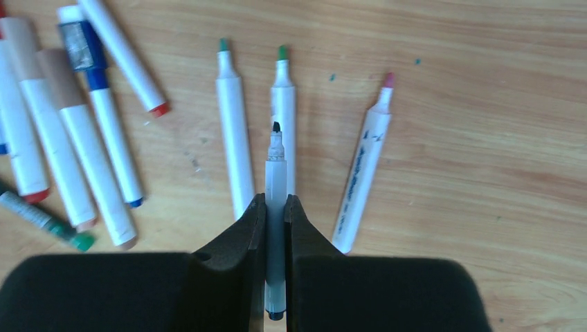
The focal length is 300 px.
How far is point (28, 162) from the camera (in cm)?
17.4
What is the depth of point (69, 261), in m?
0.034
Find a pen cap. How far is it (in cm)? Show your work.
Pixel: (52, 57)
Edges: (48, 83), (73, 73)
Size in the image = √((73 - 48)² + (83 - 73)²) = 27 px
Actual size ≈ 1.4 cm
Depth = focal length · actual size / size in the image = 300 · 1.4 / 27 = 15.6 cm
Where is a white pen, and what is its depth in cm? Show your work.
Pixel: (282, 89)
Edges: (271, 120), (295, 120)
Size in the image = 295 - 271 = 24 px
Actual size ≈ 1.3 cm
Depth = focal length · actual size / size in the image = 300 · 1.3 / 24 = 16.2 cm
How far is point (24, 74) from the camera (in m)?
0.158
